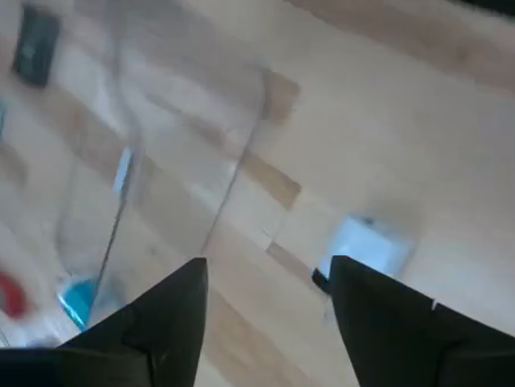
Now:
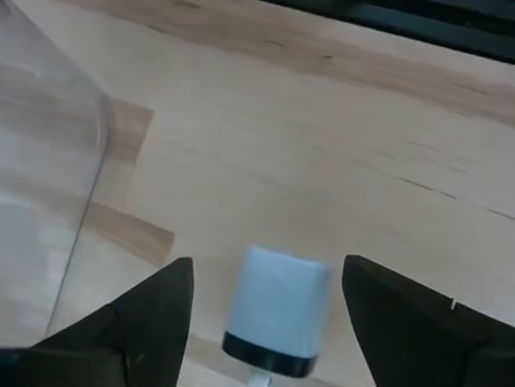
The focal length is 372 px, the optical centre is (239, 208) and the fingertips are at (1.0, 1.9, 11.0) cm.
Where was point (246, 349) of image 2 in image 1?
[327, 285]
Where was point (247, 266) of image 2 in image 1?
[341, 231]
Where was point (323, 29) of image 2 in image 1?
[468, 26]
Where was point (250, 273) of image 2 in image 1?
[341, 237]
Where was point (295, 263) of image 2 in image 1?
[376, 239]
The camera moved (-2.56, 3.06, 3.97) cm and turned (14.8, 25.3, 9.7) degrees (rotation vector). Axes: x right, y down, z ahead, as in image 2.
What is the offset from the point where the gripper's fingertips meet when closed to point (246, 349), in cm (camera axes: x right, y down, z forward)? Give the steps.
Match in image 1: (327, 285)
Lens distortion: small
With the camera's turn undone = (327, 285) rotated by (-14.8, -25.3, -9.7) degrees = (182, 389)
Disparity in x = 182 - 246 = -64 px
Pixels from centre = 182 - 239 = -57 px
Depth = (focal length × move right - pixels from centre × move ahead) / disparity = (372 × (-2.56) - (-57) × 3.97) / (-64) = (-952.32 - (-226.29)) / (-64) = -726.03 / (-64) = 11.3 cm
Right of the camera = (x - centre x) × depth / focal length = (246 - 239) × 11.3 / 372 = 0.2 cm
Down from the camera = (y - centre y) × depth / focal length = (349 - 208) × 11.3 / 372 = 4.3 cm
Offset = (right, down, depth) - fingertips = (0.2, 4.3, 11.3) - (1.0, 1.9, 11.0) = (-0.8, 2.4, 0.3) cm
Between the fingers? no
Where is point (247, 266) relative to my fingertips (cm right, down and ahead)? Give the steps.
Match in image 1: (341, 231)
Lens distortion: small
With the camera's turn undone = (341, 231) rotated by (-14.8, -25.3, -9.7) degrees = (185, 327)
Disparity in x = 185 - 247 = -62 px
Pixels from centre = 185 - 239 = -54 px
Depth = (focal length × move right - pixels from centre × move ahead) / disparity = (372 × (-2.56) - (-54) × 3.97) / (-62) = (-952.32 - (-214.38)) / (-62) = -737.94 / (-62) = 11.9 cm
Right of the camera = (x - centre x) × depth / focal length = (247 - 239) × 11.9 / 372 = 0.3 cm
Down from the camera = (y - centre y) × depth / focal length = (266 - 208) × 11.9 / 372 = 1.9 cm
Offset = (right, down, depth) - fingertips = (0.3, 1.9, 11.9) - (1.0, 1.9, 11.0) = (-0.7, 0.0, 0.9) cm
Between the fingers? maybe
